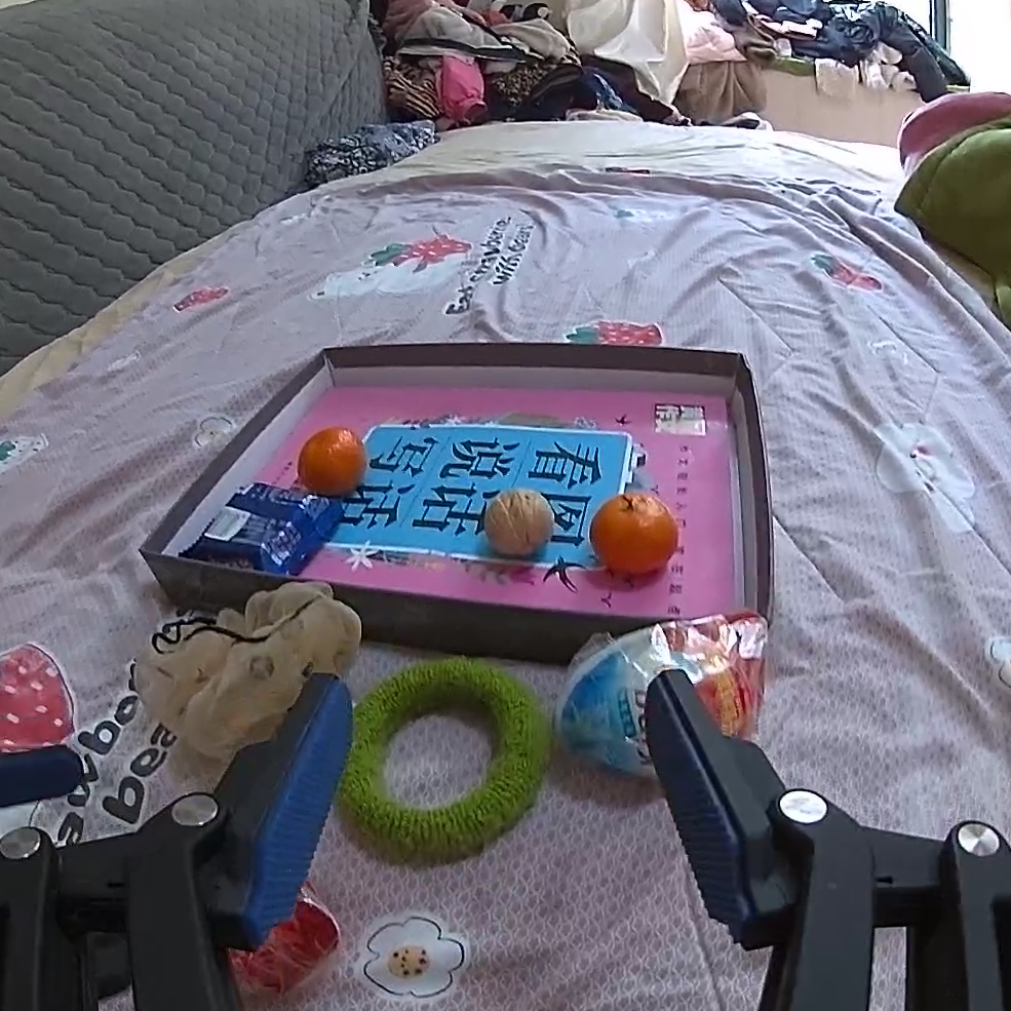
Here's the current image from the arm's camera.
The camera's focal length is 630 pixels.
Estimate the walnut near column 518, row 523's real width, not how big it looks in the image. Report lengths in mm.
34 mm.
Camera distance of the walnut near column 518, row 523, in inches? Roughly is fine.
11 in.
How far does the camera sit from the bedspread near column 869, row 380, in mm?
387 mm.
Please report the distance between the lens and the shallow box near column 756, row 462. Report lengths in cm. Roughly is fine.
30 cm.
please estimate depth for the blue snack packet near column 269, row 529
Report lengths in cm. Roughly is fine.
30 cm.
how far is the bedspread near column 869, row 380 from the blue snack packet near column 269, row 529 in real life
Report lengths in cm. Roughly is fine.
40 cm.
